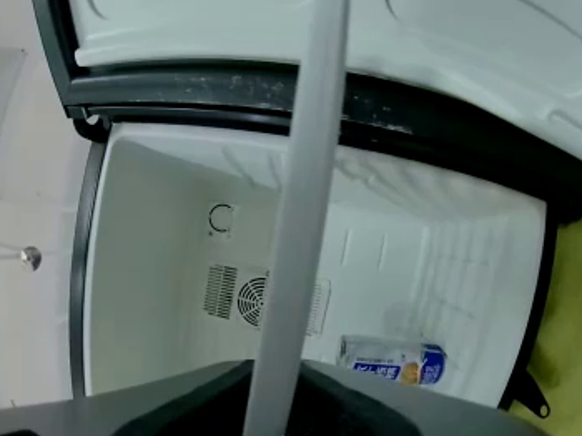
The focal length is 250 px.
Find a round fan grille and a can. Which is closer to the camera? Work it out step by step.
Round fan grille: at (250, 297), depth ≈ 40.1 cm
Can: at (409, 361), depth ≈ 26.2 cm
Depths: 26.2 < 40.1
Closer: can
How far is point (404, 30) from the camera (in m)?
0.10
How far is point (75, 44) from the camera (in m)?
0.12
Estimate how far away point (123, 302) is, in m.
0.26
